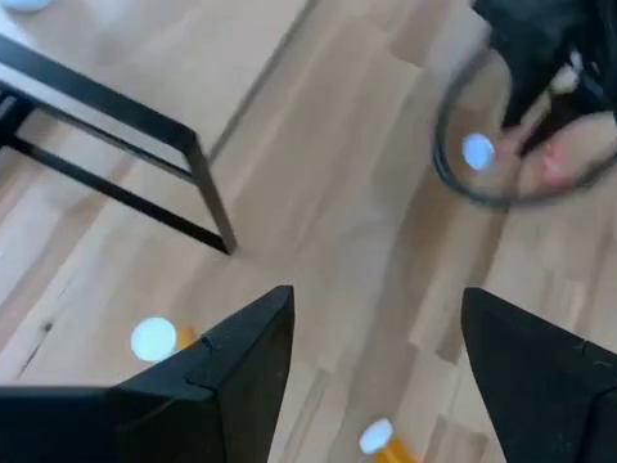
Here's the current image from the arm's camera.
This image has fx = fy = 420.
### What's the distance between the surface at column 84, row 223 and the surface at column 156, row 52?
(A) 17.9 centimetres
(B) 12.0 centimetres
A

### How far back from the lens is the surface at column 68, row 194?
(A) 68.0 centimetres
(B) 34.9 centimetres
B

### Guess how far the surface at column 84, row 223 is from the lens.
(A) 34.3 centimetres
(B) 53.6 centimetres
A

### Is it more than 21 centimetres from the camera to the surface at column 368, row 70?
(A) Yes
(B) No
A

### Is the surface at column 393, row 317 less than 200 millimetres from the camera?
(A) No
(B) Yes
A

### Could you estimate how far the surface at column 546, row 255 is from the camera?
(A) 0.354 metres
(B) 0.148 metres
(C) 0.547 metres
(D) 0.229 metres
A

